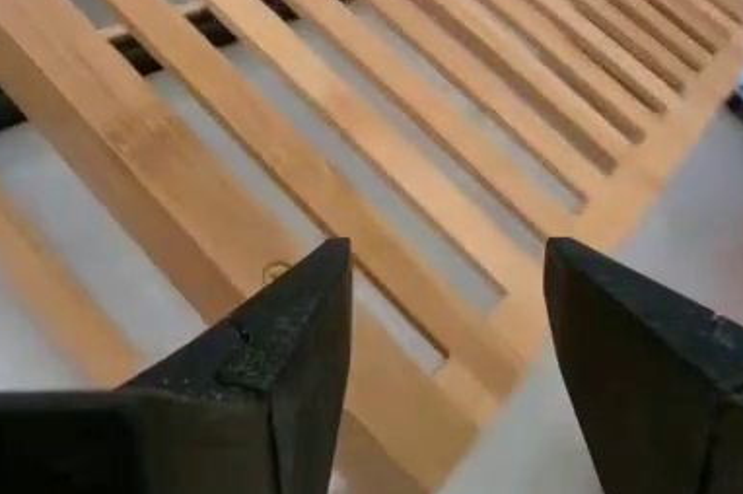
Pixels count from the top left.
Determine how far the end effector tips are from the slats at (351, 18). I need it in centimetres. Format: JSON
Answer:
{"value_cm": 12.7}
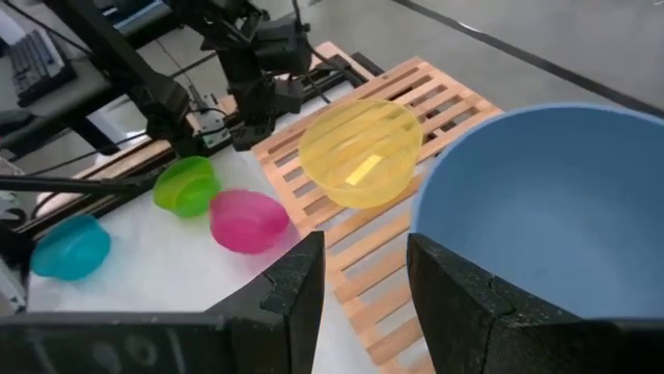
Determine how far the end effector tips are from the grey-blue bowl at (549, 208). I need it in centimetres. Format: JSON
Answer:
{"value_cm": 15.3}
